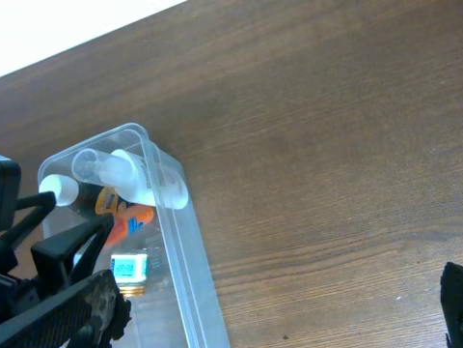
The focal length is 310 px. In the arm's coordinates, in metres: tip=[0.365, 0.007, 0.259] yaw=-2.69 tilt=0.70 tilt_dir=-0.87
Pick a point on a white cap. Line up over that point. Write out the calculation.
White cap: pixel (60, 184)
Going straight down, the gripper lands at: (316, 261)
Offset right in the picture ≈ -0.241 m
Offset up in the picture ≈ 0.073 m
Picture right, in the arm's axes = (cos(yaw), sin(yaw)) = (cos(-2.69), sin(-2.69)) = (-0.900, -0.436)
Picture up, in the arm's axes = (-sin(yaw), cos(yaw)) = (0.436, -0.900)
Move = offset right · picture right + offset up · picture up = -0.241 · (-0.900, -0.436) + 0.073 · (0.436, -0.900) = (0.249, 0.039) m
Goal = tip + move = (0.365, 0.007) + (0.249, 0.039) = (0.614, 0.046) m
Distance to move = √(0.249² + 0.039²) = 0.252 m
Lined up already (within 0.02 m)? 0.252 ≥ 0.02, so no
